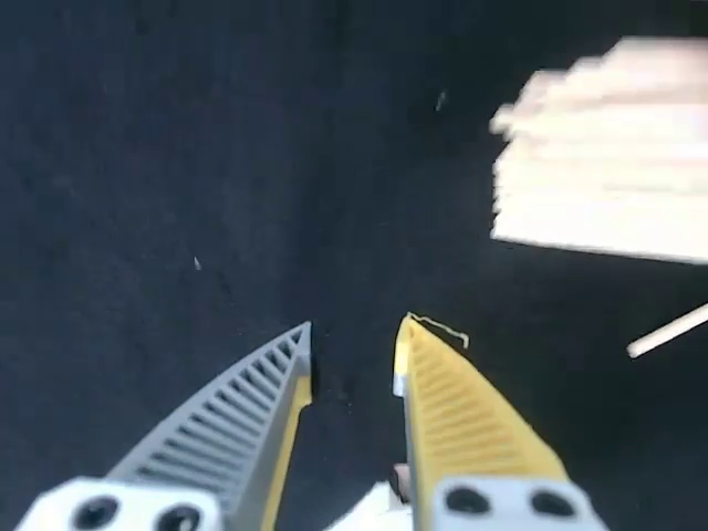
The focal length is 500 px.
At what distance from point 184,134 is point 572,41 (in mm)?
136

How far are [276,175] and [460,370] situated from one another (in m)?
0.110

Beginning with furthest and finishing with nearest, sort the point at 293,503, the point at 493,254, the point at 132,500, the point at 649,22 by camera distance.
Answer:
the point at 293,503 > the point at 493,254 > the point at 649,22 > the point at 132,500

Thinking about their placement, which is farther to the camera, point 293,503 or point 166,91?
point 293,503

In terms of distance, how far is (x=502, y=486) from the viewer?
0.073 meters

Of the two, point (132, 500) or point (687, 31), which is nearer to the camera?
point (132, 500)

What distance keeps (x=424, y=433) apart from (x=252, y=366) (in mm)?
39

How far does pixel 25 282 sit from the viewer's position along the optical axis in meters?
0.209

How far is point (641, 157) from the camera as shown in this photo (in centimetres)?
18.1

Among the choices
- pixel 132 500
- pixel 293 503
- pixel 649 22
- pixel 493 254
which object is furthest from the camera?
pixel 293 503

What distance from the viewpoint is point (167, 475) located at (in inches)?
3.20

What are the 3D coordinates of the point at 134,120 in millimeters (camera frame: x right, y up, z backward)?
(-73, 49, -179)

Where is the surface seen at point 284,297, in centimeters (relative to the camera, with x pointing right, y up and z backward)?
(-2.4, -1.6, -21.1)

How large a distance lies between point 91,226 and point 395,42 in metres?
0.133

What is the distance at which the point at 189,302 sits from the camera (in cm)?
21.3

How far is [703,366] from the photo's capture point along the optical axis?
22.6cm

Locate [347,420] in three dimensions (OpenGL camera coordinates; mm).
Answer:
(3, -78, -243)

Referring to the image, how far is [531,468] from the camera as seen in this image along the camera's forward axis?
8.1 cm

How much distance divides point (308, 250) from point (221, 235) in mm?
34

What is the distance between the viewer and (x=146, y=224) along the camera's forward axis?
197 mm

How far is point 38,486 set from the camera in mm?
265

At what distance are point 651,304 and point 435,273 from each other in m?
0.092
